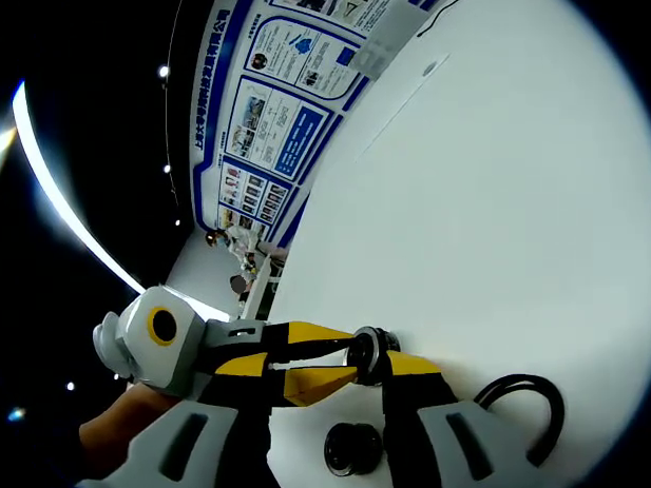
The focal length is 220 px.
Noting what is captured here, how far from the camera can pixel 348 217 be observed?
348mm

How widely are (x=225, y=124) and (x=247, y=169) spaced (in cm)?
71.0

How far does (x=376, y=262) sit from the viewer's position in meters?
0.211

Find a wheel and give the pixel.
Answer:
(353, 449)

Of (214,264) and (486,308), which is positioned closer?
(486,308)

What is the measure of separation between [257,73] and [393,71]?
1.787 m

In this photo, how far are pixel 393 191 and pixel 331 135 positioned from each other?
88.29 inches

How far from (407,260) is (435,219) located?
3.9cm

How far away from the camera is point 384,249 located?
0.680 ft

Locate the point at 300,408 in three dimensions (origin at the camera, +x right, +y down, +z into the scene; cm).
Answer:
(-3.1, 19.4, 21.1)

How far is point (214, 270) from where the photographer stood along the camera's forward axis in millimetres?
3966

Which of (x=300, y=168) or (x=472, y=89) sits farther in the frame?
(x=300, y=168)

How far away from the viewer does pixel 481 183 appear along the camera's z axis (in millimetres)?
118

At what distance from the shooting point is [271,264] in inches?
84.71

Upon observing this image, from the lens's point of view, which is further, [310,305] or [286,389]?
[310,305]

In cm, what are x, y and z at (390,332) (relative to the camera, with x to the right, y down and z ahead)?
(4.6, 6.2, 14.4)

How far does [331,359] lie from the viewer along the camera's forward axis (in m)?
0.203

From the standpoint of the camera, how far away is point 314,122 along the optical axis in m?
2.088
